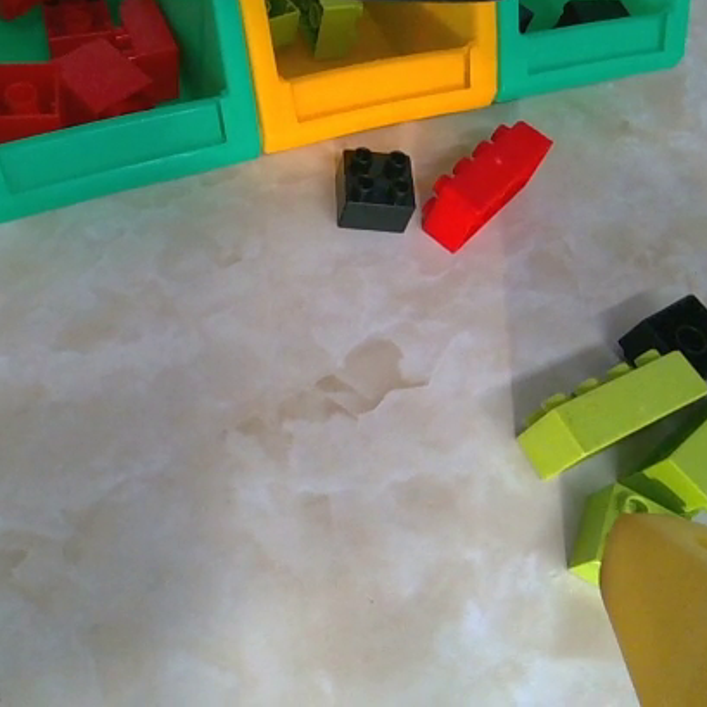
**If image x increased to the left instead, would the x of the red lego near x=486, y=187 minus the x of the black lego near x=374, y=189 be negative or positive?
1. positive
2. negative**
2. negative

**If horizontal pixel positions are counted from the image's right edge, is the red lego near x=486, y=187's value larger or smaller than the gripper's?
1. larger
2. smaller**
2. smaller

